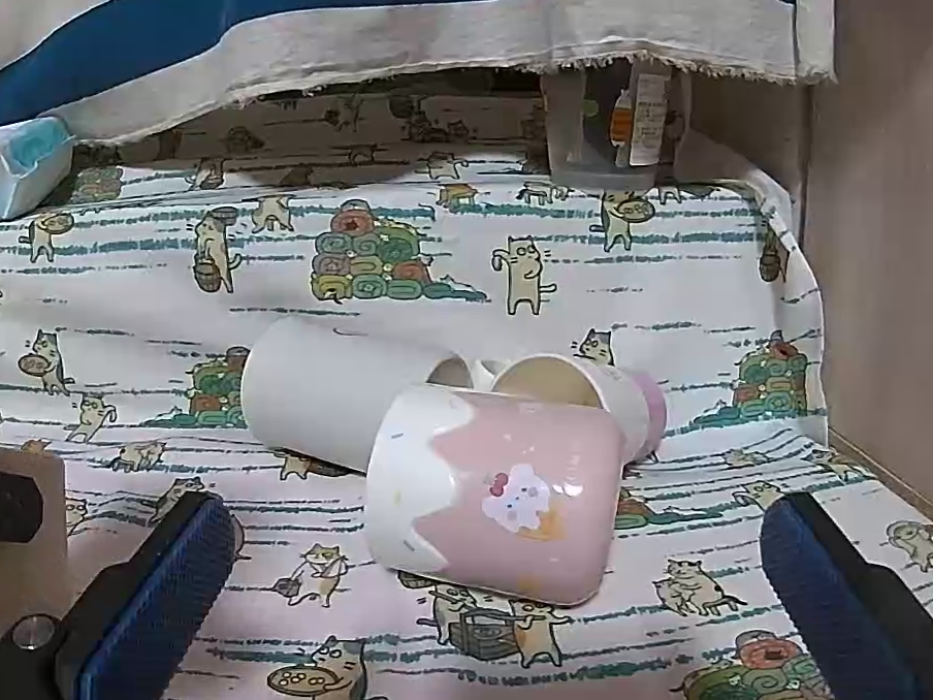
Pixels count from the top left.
Measured horizontally, which side edge of the photo is a shorter distance from the white cup seen at (x=319, y=387): left or right? Left
Suppose this photo were printed on window glass so it reads correctly from indoors. Seen from indoors, is the white cup seen at (x=319, y=387) to the left or right of the smaller pink-based cup seen at (x=496, y=494)? Left
If a function returns true when its first argument is nearer the camera, does `check(the smaller pink-based cup seen at (x=496, y=494), the white cup seen at (x=319, y=387))` return true? Yes
Suppose a laser rangefinder on the camera measures both. Which reflection returns later, the smaller pink-based cup seen at (x=496, y=494) or the white cup seen at (x=319, y=387)? The white cup
